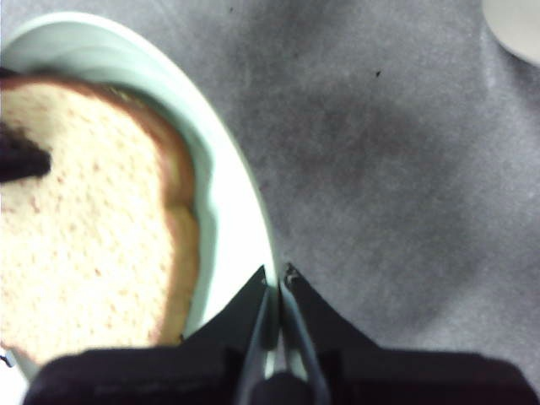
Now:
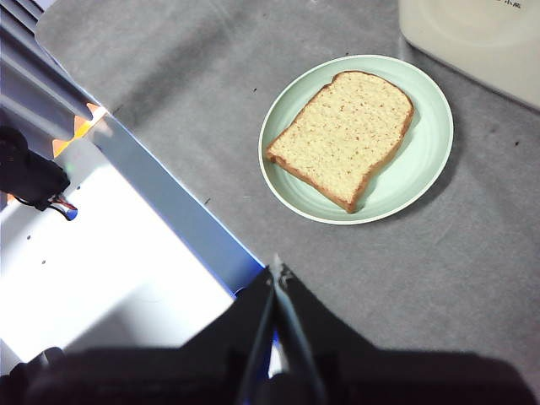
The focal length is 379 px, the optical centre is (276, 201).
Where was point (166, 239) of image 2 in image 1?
out of view
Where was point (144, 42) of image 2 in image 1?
hidden
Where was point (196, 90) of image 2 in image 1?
hidden
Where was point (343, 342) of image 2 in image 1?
on the gripper
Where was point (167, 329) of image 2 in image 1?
out of view
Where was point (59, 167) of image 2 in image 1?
out of view
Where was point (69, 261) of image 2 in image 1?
out of view
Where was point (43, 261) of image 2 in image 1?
out of view
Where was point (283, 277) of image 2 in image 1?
on the gripper
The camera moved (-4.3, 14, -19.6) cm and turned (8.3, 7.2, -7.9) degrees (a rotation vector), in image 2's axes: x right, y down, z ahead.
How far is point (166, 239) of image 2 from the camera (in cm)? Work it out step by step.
Match in image 1: out of view, so can't triangulate
Estimated depth ≈ 44.6 cm
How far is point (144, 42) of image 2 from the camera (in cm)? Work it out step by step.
Match in image 1: hidden, so can't triangulate
Estimated depth ≈ 58.3 cm
